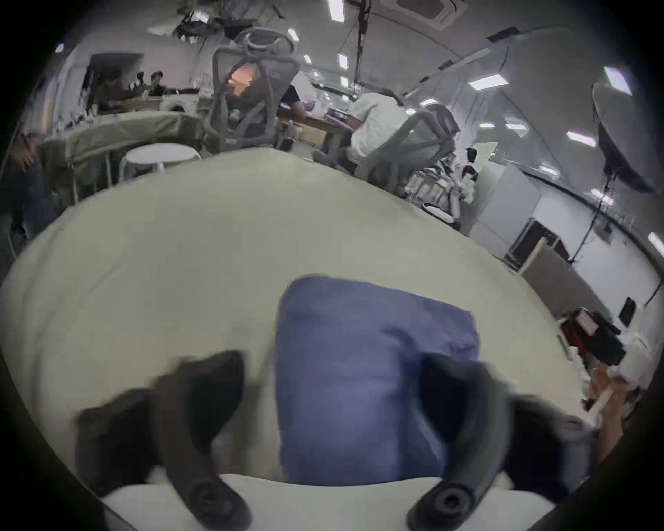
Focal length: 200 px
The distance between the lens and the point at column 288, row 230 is 28.2 centimeters.
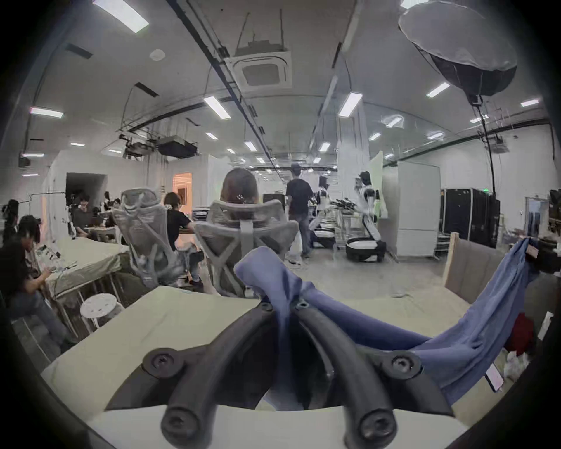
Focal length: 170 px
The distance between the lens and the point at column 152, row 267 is 101.6 centimeters.
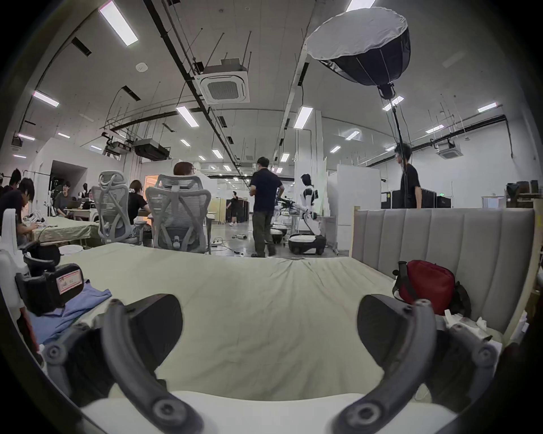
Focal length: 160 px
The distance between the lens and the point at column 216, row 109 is 536.2 centimeters.
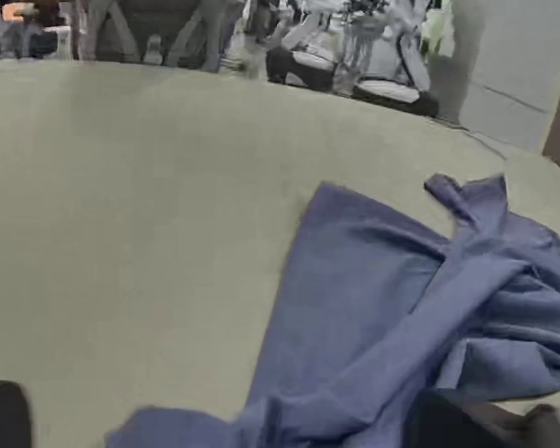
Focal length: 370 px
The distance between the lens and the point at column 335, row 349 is 21.9 centimeters.
